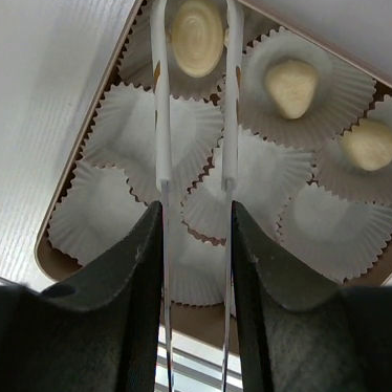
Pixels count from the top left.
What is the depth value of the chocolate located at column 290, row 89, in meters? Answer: 0.226 m
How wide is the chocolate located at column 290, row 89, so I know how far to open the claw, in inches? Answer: 1.1 in
